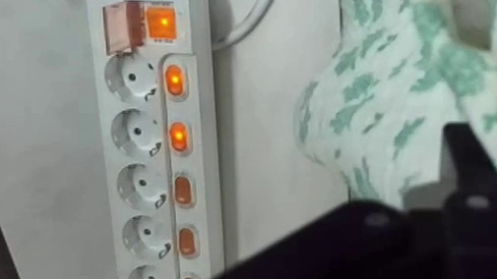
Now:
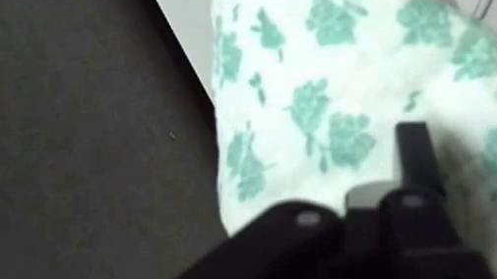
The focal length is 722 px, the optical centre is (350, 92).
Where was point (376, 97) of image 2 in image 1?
moved
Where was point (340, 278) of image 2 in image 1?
on the gripper
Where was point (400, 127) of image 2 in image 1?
moved
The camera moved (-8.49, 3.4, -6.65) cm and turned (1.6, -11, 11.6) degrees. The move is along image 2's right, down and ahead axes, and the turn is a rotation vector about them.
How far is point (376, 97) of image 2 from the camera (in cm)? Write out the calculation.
Match in image 1: it moved, so can't triangulate
Estimated depth ~ 17.9 cm
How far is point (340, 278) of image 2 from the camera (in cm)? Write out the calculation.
Match in image 1: it moves with the camera, so can't triangulate
Estimated depth ~ 11.9 cm
